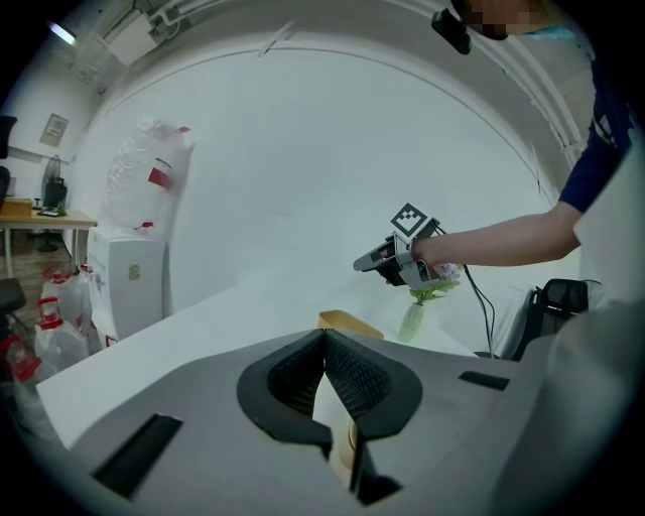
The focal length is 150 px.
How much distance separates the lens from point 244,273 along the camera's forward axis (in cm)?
55.2

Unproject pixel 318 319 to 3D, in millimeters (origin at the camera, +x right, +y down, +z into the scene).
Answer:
(-9, 166, 379)

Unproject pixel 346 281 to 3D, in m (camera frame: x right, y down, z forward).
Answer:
(0.089, 0.095, 0.560)

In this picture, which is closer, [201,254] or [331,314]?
[331,314]

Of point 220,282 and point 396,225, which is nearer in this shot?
point 396,225

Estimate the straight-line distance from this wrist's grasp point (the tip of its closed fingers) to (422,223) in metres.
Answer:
0.242

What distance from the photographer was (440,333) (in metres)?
0.525

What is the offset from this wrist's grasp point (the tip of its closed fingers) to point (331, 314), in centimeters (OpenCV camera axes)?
(1.8, 12.2, 32.7)

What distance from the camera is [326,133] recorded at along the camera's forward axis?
527 millimetres

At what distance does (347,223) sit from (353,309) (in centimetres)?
33.2

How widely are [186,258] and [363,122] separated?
98.0 cm

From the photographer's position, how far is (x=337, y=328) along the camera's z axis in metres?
0.439

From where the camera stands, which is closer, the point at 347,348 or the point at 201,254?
the point at 347,348

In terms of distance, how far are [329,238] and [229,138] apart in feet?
2.096

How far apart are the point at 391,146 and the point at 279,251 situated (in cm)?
64.0

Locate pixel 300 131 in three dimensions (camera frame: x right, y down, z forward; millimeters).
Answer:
(-89, -517, 525)

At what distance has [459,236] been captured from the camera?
219mm

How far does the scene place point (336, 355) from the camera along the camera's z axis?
0.090m

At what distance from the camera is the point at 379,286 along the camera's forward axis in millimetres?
565

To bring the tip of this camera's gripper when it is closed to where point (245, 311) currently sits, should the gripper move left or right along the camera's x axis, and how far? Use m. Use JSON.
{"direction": "left", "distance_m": 0.220}

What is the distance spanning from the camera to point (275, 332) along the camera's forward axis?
0.336 metres

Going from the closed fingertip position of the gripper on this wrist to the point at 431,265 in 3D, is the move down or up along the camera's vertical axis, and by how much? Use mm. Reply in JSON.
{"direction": "up", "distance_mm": 36}

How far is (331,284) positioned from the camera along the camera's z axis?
0.560 metres

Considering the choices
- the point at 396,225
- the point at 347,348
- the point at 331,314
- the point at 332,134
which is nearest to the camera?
the point at 347,348

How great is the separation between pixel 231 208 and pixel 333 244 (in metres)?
0.425

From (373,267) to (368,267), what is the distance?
12 millimetres

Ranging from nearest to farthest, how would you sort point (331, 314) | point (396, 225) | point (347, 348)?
point (347, 348), point (396, 225), point (331, 314)
